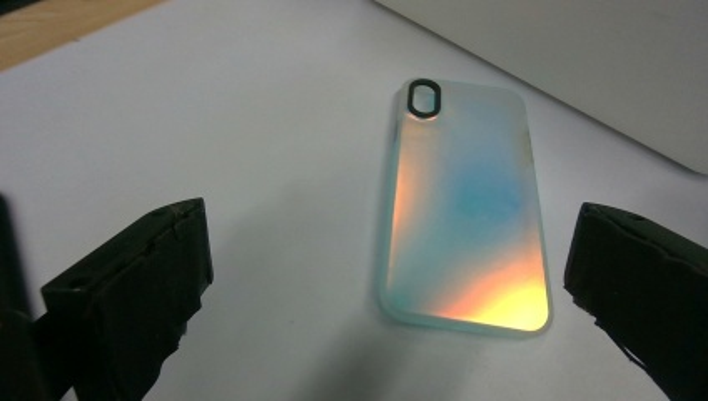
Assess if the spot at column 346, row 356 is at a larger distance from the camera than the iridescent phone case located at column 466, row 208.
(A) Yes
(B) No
B

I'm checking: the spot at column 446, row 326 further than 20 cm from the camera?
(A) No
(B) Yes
A

